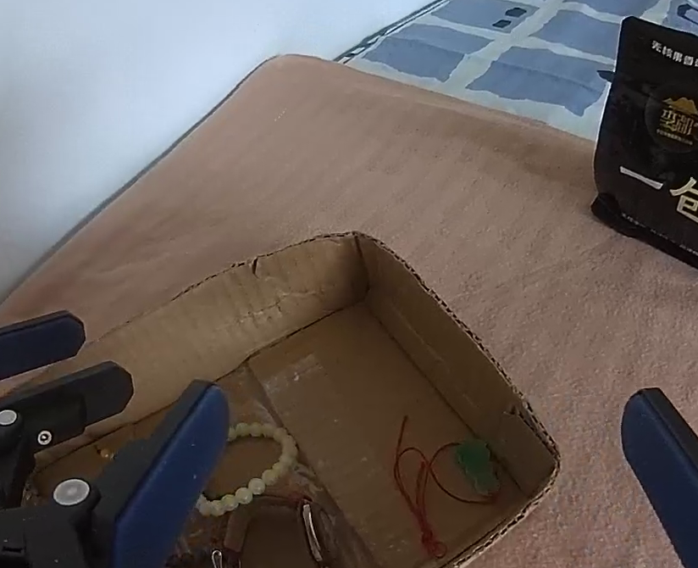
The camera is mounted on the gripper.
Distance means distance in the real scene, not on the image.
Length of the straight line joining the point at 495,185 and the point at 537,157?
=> 4.8cm.
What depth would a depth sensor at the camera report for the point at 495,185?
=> 37.0cm.
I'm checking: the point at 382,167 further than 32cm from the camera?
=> Yes.
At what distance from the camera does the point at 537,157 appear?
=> 38.0cm.
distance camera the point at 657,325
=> 27.5cm.
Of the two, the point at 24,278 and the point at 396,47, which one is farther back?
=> The point at 396,47.
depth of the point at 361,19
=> 58.3cm.
